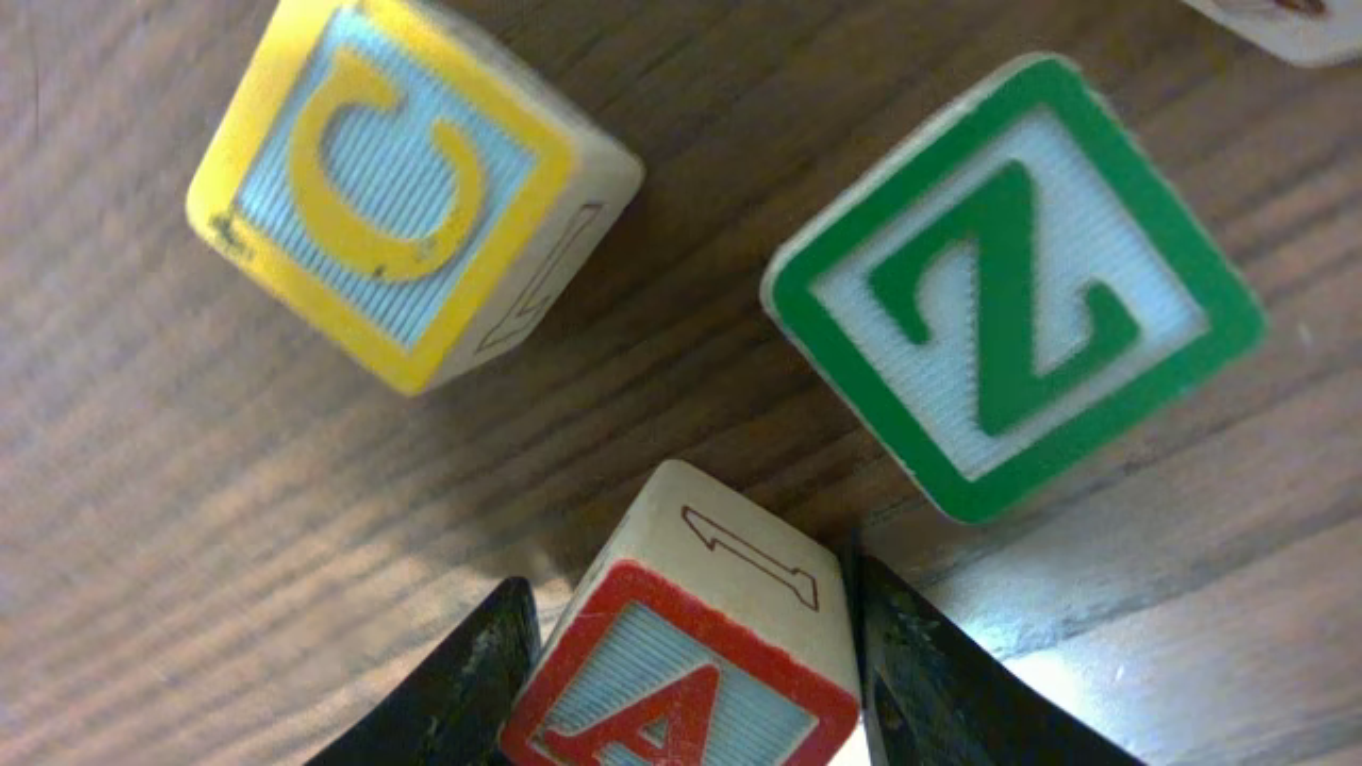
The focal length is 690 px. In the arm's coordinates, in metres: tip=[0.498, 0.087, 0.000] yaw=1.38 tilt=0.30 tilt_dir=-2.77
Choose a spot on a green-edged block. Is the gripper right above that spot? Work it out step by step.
Green-edged block: pixel (1009, 298)
Where the gripper would land: (672, 633)
Offset right in the picture ≈ 0.032 m
Offset up in the picture ≈ 0.048 m
Picture right, in the arm's axes = (cos(yaw), sin(yaw)) = (cos(1.38), sin(1.38)) = (0.190, 0.982)
Picture up, in the arm's axes = (-sin(yaw), cos(yaw)) = (-0.982, 0.190)
Move = offset right × picture right + offset up × picture up = 0.032 × (0.190, 0.982) + 0.048 × (-0.982, 0.190) = (-0.041, 0.041) m
New position = tip + move = (0.498, 0.087) + (-0.041, 0.041) = (0.457, 0.128) m
Length of the move = √((-0.041)² + 0.041²) = 0.058 m
Lined up (within 0.02 m)? 0.058 ≥ 0.02, so no
